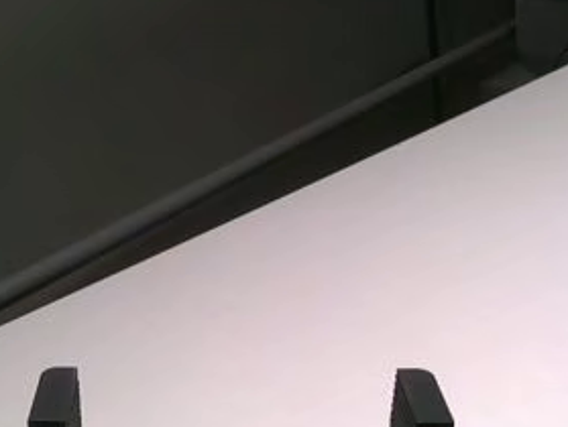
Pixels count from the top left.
1. If you stretched a string from the point at (88, 161) straight to the point at (243, 68), how long would it be (inches)? Tell me briefly.
11.8 inches or so.
2. If you stretched a string from the point at (125, 198) straight to the point at (9, 352), how long would it be (inches)? Tell me briefly.
26.1 inches or so.
3. If you stretched a string from the point at (320, 287) straight to the point at (359, 342), how long would it be (inches)? Tell me briefly.
2.1 inches or so.
4. What's the camera depth reading for the point at (243, 68) (inches)? Tell me briefly.
Roughly 45.8 inches from the viewpoint.
5. depth of the point at (359, 342)
[inches] Tell me briefly.
Around 14.4 inches.
6. Compute the depth of the point at (554, 161) in camera coordinates. [inches] Tell me briefly.
20.8 inches, roughly.
7. With the point at (9, 352) as zero, what's the depth of the point at (125, 198) (inches)? Tell me briefly.
Approximately 25.7 inches.
8. Which is nearest the camera out of the point at (88, 161) and the point at (320, 287)? Tell me briefly.
The point at (320, 287), I think.
